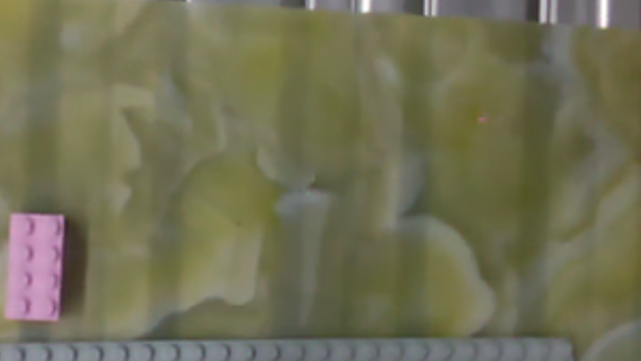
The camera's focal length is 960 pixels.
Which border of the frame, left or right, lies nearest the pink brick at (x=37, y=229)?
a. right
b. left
b
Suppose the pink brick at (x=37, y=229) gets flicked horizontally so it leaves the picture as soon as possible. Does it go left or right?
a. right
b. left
b
